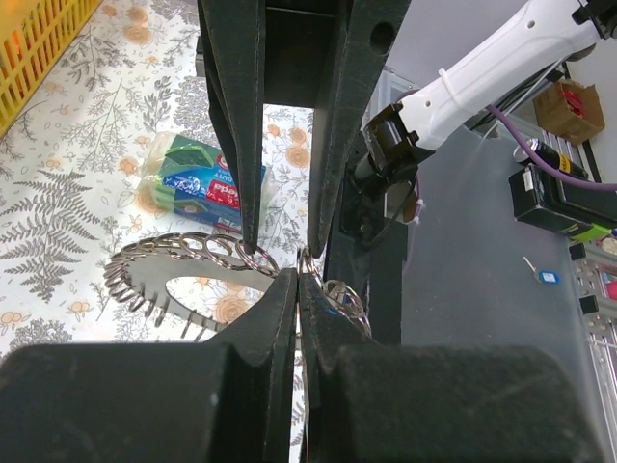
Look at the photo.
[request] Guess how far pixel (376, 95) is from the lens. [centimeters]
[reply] 70.6
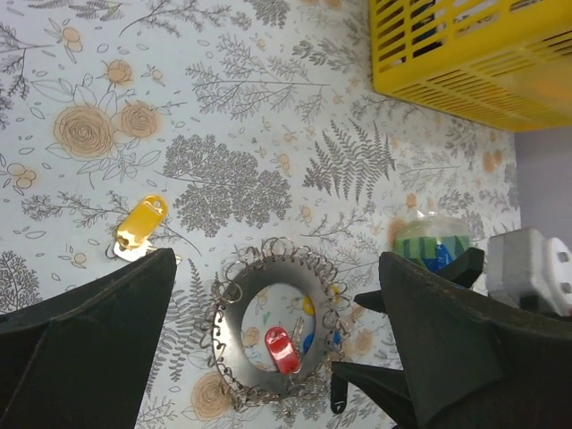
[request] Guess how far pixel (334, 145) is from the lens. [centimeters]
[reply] 39.8
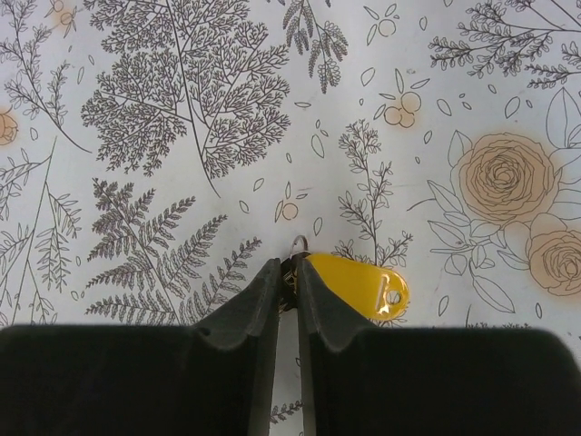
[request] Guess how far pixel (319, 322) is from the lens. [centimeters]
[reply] 8.1
